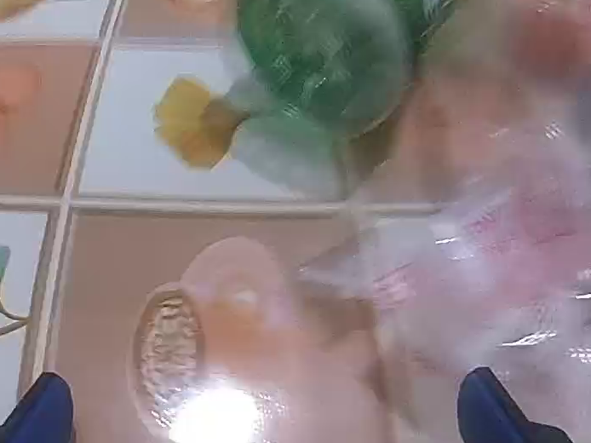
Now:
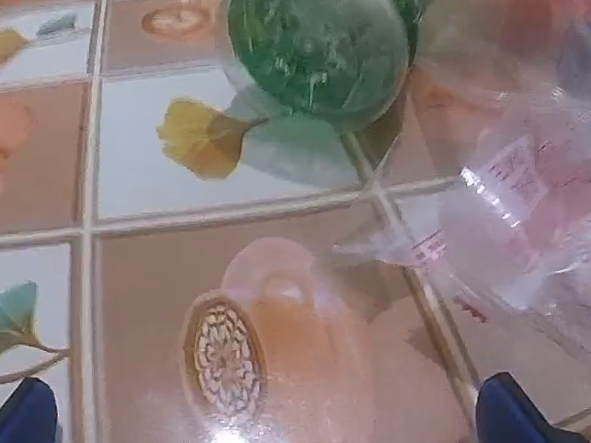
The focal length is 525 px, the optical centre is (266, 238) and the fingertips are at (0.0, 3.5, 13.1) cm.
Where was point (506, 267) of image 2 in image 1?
[465, 318]
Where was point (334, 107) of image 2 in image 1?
[328, 112]
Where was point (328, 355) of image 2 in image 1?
[269, 369]
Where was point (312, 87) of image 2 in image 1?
[309, 89]
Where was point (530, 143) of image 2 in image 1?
[518, 193]
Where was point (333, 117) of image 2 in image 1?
[327, 121]
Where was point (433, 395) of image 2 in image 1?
[361, 427]
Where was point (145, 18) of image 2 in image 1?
out of view
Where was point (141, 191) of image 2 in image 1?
[126, 169]
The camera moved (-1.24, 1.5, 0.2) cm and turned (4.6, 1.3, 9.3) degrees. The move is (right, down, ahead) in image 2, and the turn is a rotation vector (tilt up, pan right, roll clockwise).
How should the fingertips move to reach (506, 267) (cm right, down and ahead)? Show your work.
Match in image 1: (465, 318)
Lens distortion: large, but it mostly cancels out here
Without the rotation = (465, 318) rotated by (-4.6, -1.3, -9.3) degrees = (468, 328)
Parallax in y = 328 - 267 = 61 px
Pixels from centre = 328 - 238 = 90 px
Depth = (focal length · move down - pixels from centre · move ahead) / parallax = (525 · 1.5 - 90 · 0.2) / 61 = (787.5 - 18) / 61 = 769.5 / 61 = 12.6 cm
Right of the camera ≈ 6.2 cm
Down from the camera ≈ 0.8 cm
From the fingertips = (right, down, depth) - fingertips = (6.2, 0.8, 12.6) - (0.0, 3.5, 13.1) = (6.2, -2.7, -0.5) cm
Would the fingertips close on that exact spot? no
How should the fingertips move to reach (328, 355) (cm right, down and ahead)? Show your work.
Match in image 1: (269, 369)
Lens distortion: small
Without the rotation = (269, 369) rotated by (-4.6, -1.3, -9.3) degrees = (282, 413)
Parallax in y = 413 - 355 = 58 px
Pixels from centre = 413 - 238 = 175 px
Depth = (focal length · move down - pixels from centre · move ahead) / parallax = (525 · 1.5 - 175 · 0.2) / 58 = (787.5 - 35) / 58 = 752.5 / 58 = 13.0 cm
Right of the camera = (x - centre x) · depth / focal length = (328 - 266) · 13.0 / 525 = 1.5 cm
Down from the camera = (y - centre y) · depth / focal length = (355 - 238) · 13.0 / 525 = 2.9 cm
From the fingertips = (right, down, depth) - fingertips = (1.5, 2.9, 13.0) - (0.0, 3.5, 13.1) = (1.5, -0.6, -0.1) cm
Would the fingertips close on that exact spot? yes
